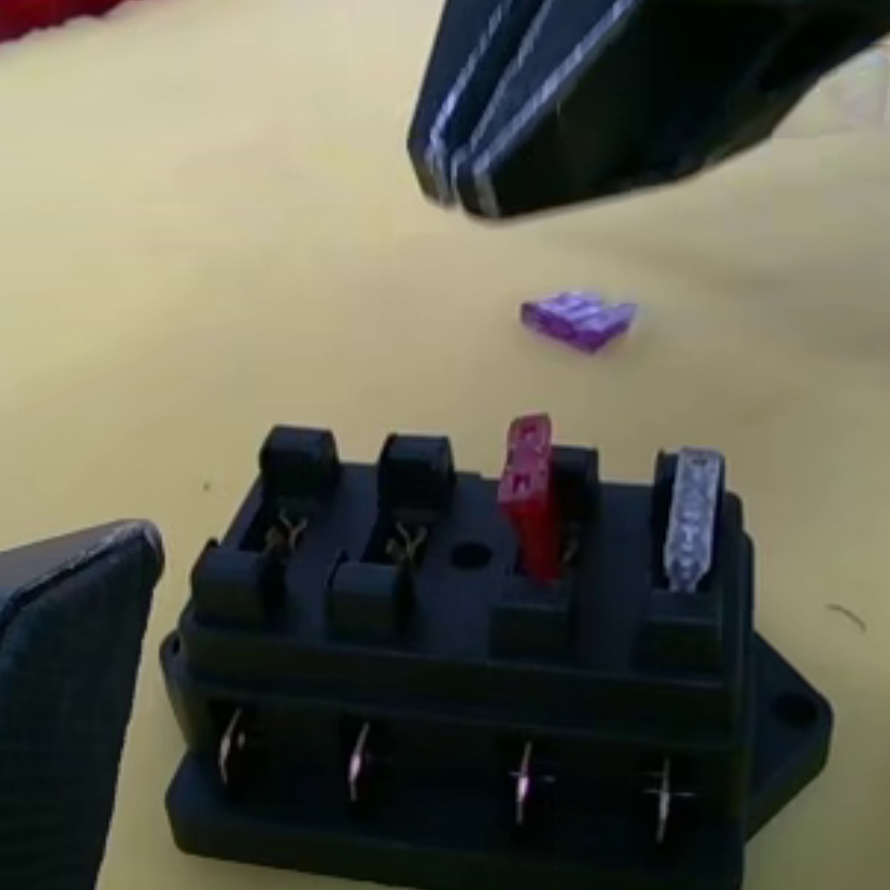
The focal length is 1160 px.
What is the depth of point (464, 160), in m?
0.086
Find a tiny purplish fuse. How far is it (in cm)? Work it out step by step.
Position in the image: (582, 319)
Edge pixels: (523, 303), (625, 332)
Apparent span = sqrt((625 - 523)^2 + (332 - 303)^2) = 106 px
Real span ≈ 2.1 cm
Depth = focal length * real span / apparent span = 1160 * 2.1 / 106 = 23.0 cm
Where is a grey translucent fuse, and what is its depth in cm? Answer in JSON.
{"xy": [694, 517], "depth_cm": 12.8}
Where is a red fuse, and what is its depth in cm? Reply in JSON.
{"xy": [528, 496], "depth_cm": 13.5}
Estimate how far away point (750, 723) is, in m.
0.134
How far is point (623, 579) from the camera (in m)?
0.133
